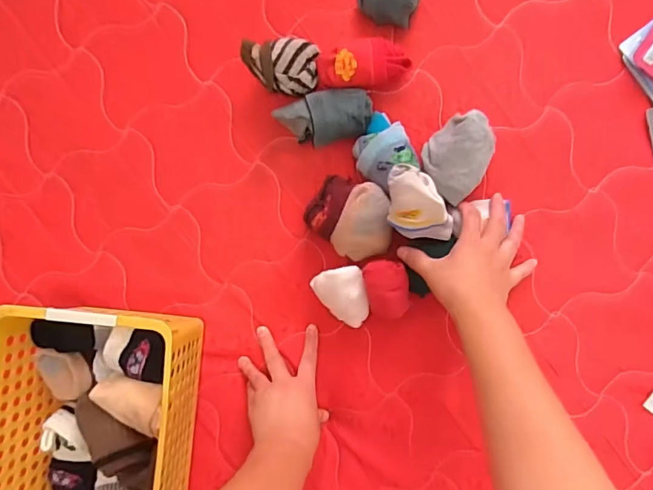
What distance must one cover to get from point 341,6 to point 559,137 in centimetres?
29.6

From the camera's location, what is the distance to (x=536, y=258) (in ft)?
1.70

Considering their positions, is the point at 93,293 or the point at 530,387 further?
the point at 93,293

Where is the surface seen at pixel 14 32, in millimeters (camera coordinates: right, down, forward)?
(-361, -248, 591)

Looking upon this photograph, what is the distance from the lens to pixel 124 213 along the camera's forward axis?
584 millimetres

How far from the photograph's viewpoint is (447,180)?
1.630ft

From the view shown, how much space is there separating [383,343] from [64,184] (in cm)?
43.1

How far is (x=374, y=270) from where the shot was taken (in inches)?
19.63

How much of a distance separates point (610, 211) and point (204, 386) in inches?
21.04

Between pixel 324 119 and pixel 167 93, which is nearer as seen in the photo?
pixel 324 119

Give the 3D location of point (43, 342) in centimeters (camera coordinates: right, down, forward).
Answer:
(-29.3, 10.4, 51.0)

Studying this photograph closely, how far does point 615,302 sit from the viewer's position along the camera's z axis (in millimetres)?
505

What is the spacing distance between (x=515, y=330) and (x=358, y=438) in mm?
271

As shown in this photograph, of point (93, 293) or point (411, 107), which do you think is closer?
point (411, 107)

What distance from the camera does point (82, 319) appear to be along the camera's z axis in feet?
1.64

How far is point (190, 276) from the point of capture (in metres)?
0.58

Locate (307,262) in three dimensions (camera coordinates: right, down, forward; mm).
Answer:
(-22, 23, 567)

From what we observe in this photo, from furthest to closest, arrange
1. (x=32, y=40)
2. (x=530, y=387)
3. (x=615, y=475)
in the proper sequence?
(x=32, y=40) > (x=615, y=475) > (x=530, y=387)

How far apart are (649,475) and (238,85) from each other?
66.6cm

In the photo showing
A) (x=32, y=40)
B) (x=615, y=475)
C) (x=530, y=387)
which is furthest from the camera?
(x=32, y=40)

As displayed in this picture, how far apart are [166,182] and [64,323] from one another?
0.19 meters

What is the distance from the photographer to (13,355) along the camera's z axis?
19.84 inches

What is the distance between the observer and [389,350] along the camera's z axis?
55.6 centimetres
